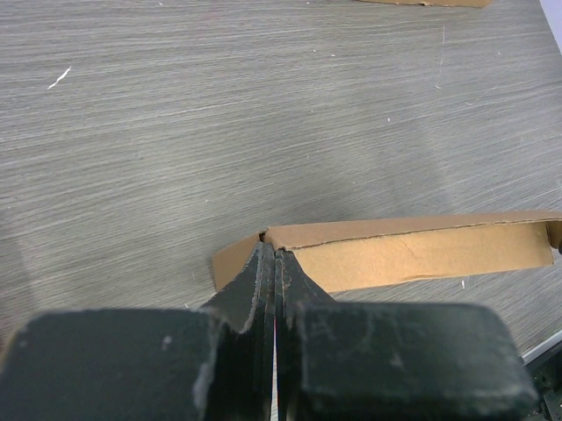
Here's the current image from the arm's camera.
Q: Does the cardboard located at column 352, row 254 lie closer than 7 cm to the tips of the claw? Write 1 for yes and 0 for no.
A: 1
